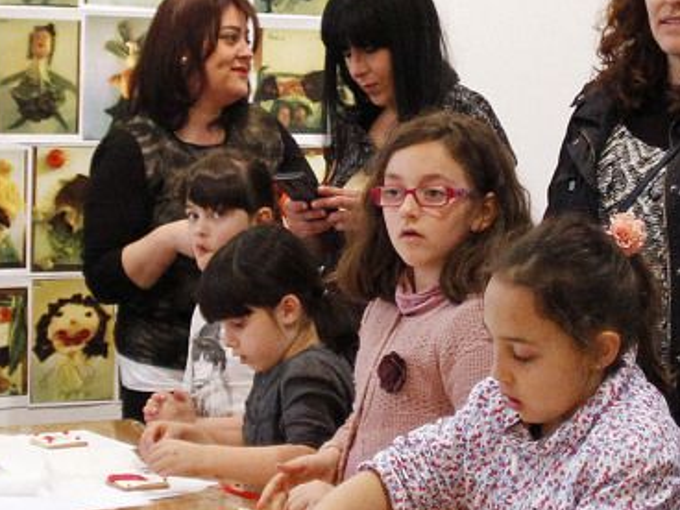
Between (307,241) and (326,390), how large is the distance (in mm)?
448

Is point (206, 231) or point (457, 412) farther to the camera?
point (206, 231)

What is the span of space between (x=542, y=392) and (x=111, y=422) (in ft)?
5.92

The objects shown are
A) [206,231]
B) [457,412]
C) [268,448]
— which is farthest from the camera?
[206,231]

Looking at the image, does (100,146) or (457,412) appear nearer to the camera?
(457,412)

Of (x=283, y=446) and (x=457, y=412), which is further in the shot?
(x=283, y=446)

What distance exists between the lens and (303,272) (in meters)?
3.26

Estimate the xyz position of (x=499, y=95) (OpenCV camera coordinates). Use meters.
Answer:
(0.44, -0.44, 4.90)

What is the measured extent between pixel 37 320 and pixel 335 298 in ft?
4.42

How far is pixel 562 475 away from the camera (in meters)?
2.20

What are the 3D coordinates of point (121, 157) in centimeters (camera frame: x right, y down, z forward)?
(-48, -21, 387)

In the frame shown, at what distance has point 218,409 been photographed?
11.9ft

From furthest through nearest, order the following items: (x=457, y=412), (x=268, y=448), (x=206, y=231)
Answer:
(x=206, y=231) → (x=268, y=448) → (x=457, y=412)

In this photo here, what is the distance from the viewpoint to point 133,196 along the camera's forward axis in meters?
3.85

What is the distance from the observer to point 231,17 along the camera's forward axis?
3.88 m

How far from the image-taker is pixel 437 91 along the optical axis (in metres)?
3.57

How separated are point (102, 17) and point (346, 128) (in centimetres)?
109

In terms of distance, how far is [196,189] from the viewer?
11.8 feet

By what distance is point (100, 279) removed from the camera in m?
3.86

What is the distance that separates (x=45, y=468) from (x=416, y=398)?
2.65 ft

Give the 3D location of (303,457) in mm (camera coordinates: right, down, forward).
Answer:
(-60, 335, 2905)

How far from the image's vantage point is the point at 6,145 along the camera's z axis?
14.6ft

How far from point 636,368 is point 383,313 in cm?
78
